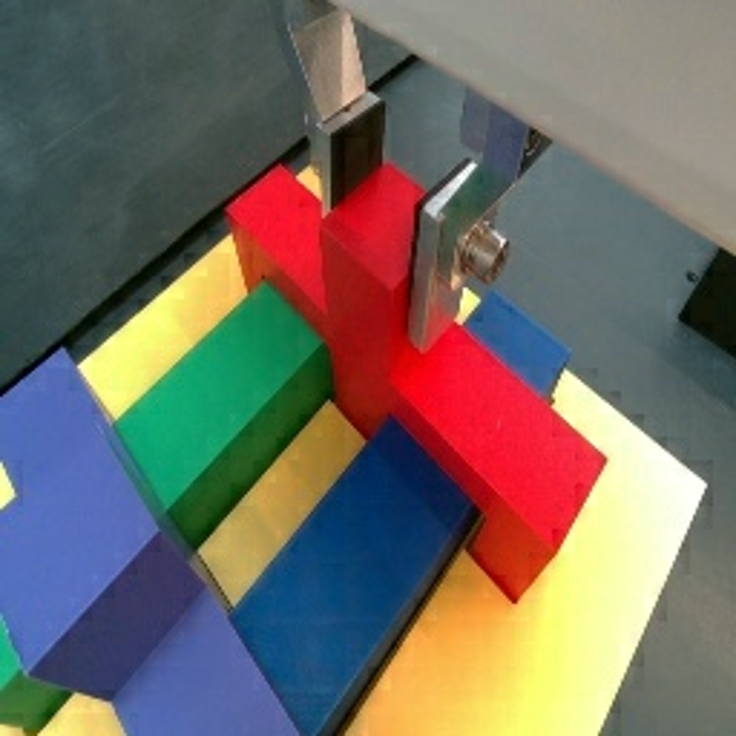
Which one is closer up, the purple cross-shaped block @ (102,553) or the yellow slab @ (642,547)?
The purple cross-shaped block, it seems.
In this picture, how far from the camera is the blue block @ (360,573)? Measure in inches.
Around 5 inches.
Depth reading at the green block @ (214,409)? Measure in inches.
7 inches.
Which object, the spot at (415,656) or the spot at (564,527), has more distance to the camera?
The spot at (415,656).
